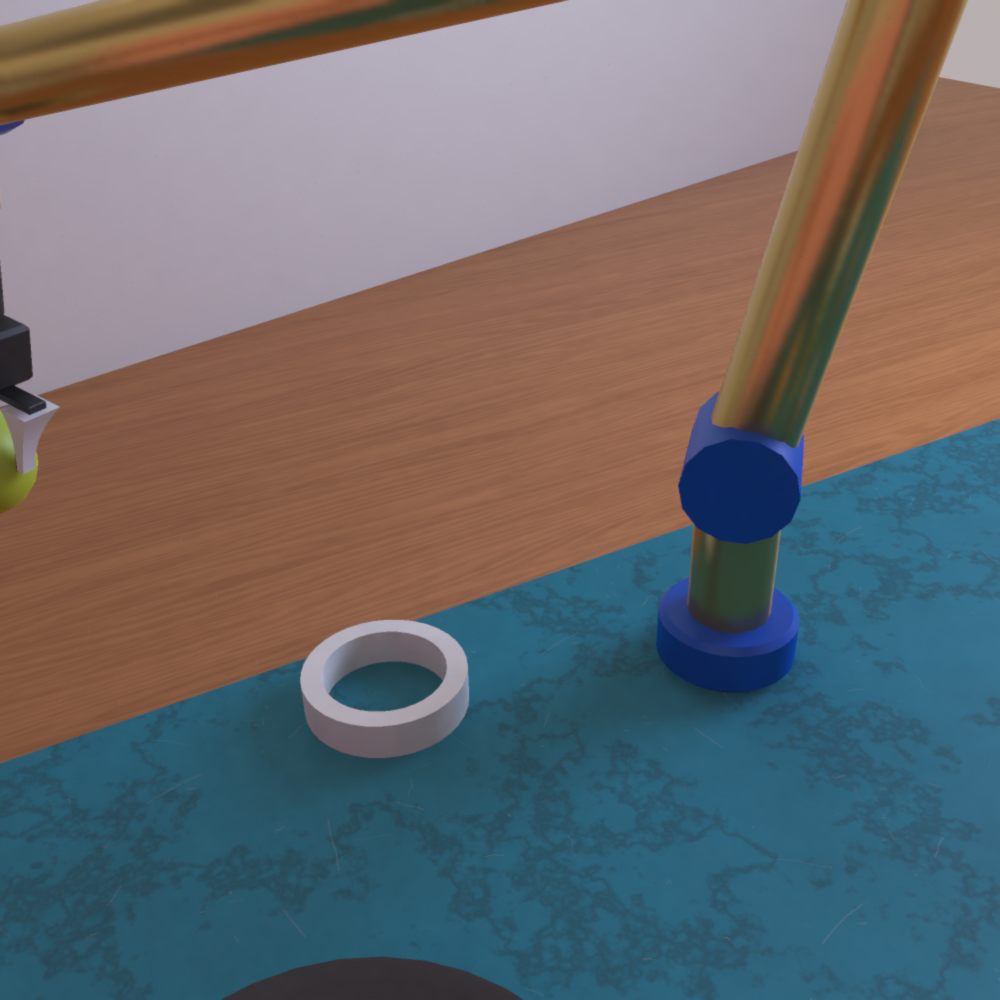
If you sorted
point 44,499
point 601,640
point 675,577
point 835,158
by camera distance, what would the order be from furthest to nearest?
point 44,499 → point 675,577 → point 601,640 → point 835,158

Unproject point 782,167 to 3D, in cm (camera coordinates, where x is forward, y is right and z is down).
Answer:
(414.5, 105.0, -123.6)

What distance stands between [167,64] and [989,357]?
7.917 ft

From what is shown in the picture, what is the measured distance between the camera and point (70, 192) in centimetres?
243.6

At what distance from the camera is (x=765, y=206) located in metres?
3.714

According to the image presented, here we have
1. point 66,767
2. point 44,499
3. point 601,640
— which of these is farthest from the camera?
point 44,499

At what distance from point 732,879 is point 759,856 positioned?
2.2cm

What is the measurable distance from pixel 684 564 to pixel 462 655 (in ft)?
0.674

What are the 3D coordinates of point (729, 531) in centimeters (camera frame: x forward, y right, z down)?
(63.5, 13.1, 1.8)

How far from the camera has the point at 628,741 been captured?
25.68 inches

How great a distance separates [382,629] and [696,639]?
19.7 cm

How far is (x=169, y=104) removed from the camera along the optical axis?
252.2 cm

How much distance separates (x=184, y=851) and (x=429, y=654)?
0.191 m

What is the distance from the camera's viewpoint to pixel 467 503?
6.847 feet

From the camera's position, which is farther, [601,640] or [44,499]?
[44,499]

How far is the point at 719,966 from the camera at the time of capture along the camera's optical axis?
52.1 centimetres

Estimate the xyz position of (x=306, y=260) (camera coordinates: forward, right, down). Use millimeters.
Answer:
(2933, -509, -630)

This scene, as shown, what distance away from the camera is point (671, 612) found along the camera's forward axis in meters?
0.701

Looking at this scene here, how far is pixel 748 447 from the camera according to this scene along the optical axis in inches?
23.84

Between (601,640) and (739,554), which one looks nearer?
(739,554)

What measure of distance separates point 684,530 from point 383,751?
12.50 inches

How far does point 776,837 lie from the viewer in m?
0.587

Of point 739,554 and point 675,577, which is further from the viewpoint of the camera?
point 675,577
